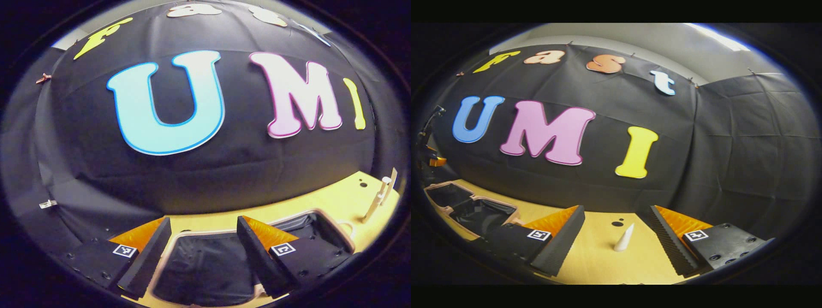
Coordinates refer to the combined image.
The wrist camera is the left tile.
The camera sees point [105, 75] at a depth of 27.4 cm.
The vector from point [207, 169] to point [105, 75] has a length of 47.1 cm.
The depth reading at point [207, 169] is 38.3 cm.
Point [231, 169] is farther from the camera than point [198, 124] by 6.6 cm.
